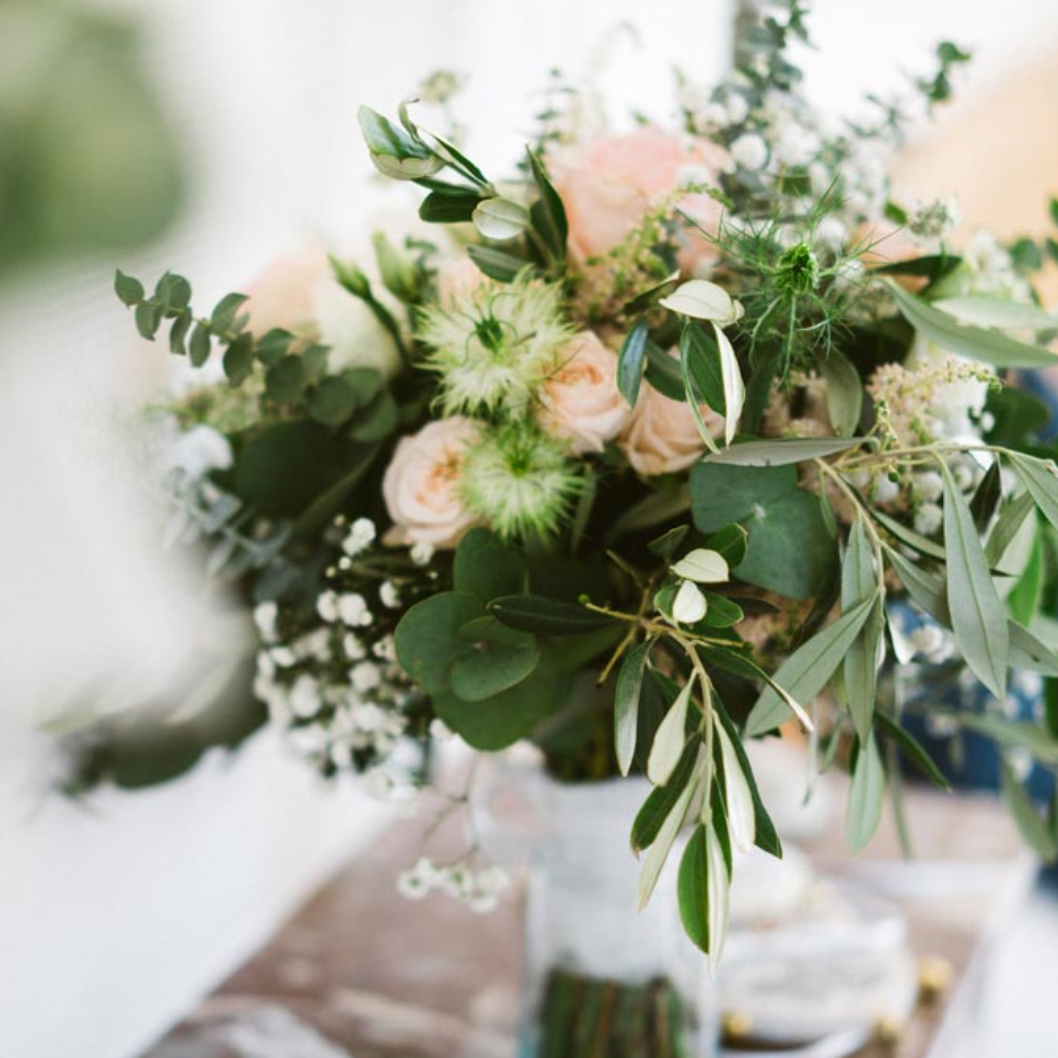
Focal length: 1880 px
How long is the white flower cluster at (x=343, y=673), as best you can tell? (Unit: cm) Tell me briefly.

My estimate is 9.6 cm.

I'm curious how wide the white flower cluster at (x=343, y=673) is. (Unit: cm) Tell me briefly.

I'd put it at 5.3 cm.

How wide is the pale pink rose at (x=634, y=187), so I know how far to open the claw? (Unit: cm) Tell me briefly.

About 5.8 cm, judging by the image.

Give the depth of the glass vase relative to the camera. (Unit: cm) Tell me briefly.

Looks like 72.8 cm.

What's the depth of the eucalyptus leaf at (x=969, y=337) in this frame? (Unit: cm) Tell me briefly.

Roughly 60.0 cm.

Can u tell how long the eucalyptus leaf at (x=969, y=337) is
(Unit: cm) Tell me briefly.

Best guess, 5.9 cm.

